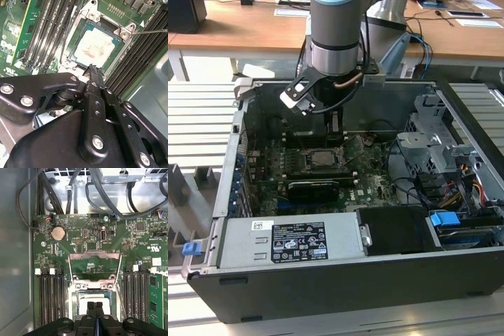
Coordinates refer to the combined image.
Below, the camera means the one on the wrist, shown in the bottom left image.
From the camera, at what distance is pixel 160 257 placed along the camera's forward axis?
0.203 metres

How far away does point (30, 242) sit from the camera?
20.6 cm

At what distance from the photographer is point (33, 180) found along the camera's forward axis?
7.71 inches

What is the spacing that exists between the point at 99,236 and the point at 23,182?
0.423 feet

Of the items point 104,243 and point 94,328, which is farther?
point 104,243

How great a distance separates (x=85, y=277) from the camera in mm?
206

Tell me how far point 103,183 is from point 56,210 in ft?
0.285

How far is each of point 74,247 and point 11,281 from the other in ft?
0.309

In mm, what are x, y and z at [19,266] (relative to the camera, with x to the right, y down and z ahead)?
(-81, 18, 175)

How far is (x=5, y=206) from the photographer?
0.483ft

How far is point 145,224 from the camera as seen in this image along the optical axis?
20.6 cm

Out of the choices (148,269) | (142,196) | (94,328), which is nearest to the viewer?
(94,328)

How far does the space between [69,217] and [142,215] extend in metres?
0.107

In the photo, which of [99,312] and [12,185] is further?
[12,185]

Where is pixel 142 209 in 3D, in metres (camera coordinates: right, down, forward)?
(0.094, -0.069, 0.220)

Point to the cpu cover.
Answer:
(94,253)

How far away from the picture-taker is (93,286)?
19.9cm

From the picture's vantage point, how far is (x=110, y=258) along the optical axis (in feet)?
0.674
